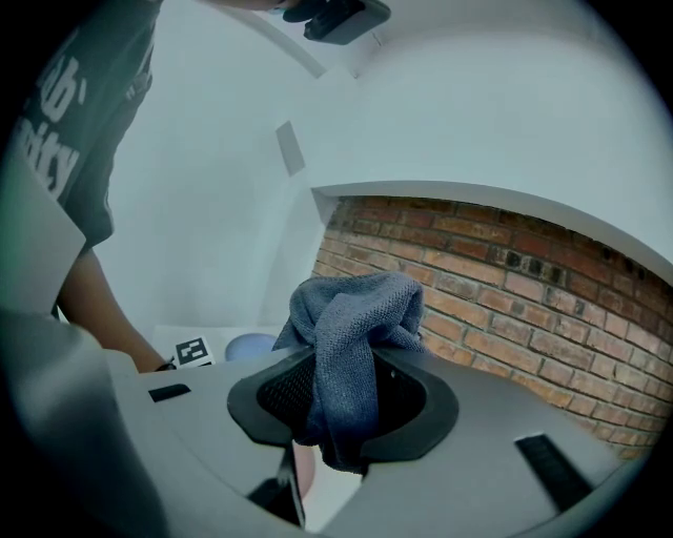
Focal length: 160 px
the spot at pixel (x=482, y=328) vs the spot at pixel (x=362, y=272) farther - The spot at pixel (x=362, y=272)
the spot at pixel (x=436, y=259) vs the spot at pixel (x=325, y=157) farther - The spot at pixel (x=325, y=157)
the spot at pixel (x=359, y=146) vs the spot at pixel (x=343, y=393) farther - The spot at pixel (x=359, y=146)
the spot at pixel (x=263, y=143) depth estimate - 22.8 in
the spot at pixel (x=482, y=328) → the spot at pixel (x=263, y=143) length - 42.1 in
